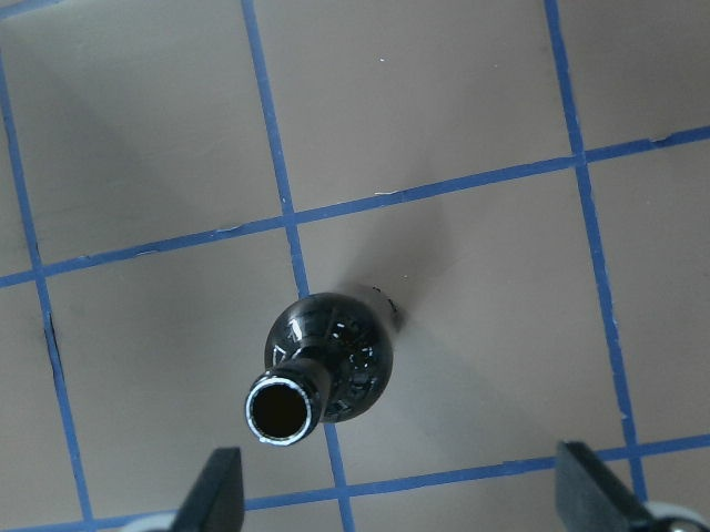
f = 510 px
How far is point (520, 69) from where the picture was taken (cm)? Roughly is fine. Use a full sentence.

Point (520, 69) sits 41 cm from the camera.

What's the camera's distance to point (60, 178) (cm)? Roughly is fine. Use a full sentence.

Measured from the camera, point (60, 178) is 46 cm away.

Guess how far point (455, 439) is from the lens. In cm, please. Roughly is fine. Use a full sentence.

Seen from the camera, point (455, 439) lies at a depth of 43 cm.

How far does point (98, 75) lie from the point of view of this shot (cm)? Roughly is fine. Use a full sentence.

The camera is separated from point (98, 75) by 45 cm.

